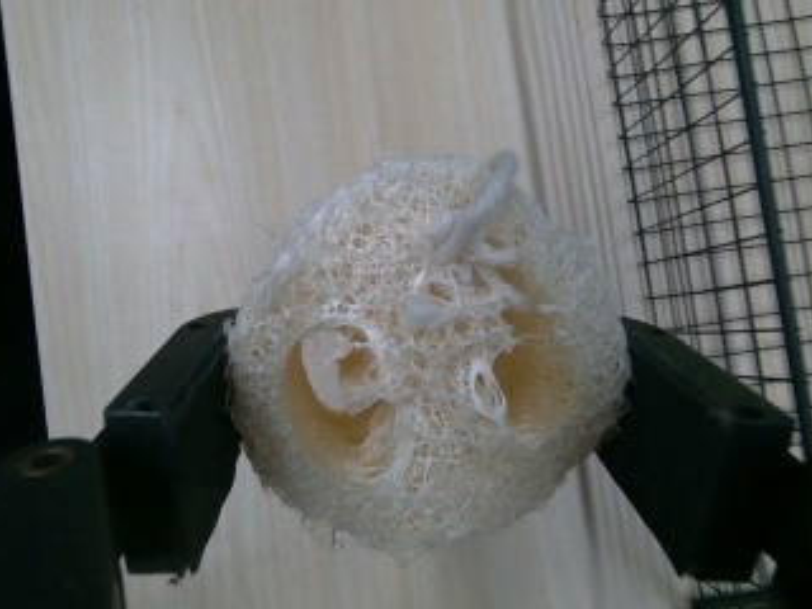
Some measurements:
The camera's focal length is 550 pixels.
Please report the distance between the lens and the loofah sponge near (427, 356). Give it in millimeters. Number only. 69
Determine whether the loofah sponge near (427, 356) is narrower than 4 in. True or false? true
